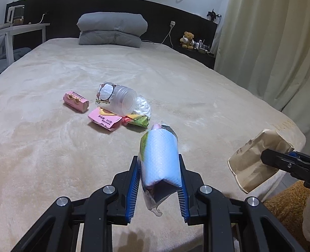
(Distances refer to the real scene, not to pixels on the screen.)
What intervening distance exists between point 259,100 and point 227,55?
4.507 feet

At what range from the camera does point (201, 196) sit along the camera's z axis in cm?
7.4

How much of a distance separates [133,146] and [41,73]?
534 millimetres

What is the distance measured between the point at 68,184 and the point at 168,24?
2162 millimetres

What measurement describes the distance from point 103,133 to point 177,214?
19.8 cm

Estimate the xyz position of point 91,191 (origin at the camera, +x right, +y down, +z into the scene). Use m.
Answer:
(-0.090, 0.094, 0.197)

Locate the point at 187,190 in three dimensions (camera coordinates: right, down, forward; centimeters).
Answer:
(1.8, 3.6, 8.0)

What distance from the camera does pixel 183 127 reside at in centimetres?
36.8

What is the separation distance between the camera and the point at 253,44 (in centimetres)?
135.7

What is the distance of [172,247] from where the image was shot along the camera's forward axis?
179 millimetres

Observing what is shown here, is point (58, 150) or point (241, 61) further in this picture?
point (241, 61)

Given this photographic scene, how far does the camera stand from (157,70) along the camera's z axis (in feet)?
2.416

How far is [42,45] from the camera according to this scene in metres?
0.973

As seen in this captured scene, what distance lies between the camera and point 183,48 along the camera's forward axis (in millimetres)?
1957

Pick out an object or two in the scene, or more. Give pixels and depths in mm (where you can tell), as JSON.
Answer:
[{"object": "clear wrapper", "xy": [161, 161]}, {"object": "clear plastic cup", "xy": [117, 98]}, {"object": "folded grey quilt", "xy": [112, 29], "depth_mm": 1219}, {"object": "pink carton", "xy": [105, 122], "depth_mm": 296}, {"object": "beige bed", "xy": [31, 143], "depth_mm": 210}, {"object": "green-red wrapper", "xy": [138, 120], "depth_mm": 314}]

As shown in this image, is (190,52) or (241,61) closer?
(241,61)

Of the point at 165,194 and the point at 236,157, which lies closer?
the point at 165,194

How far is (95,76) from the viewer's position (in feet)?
1.722
